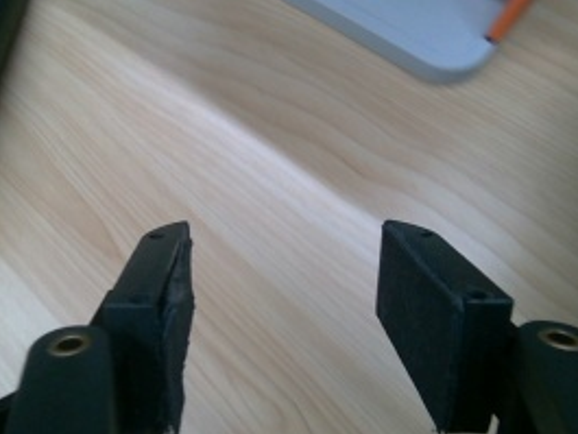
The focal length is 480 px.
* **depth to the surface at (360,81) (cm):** 25.5
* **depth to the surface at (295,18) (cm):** 27.2
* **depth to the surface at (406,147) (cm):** 24.0
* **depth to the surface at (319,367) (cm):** 19.8
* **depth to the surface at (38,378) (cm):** 5.8
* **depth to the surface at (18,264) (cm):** 21.2
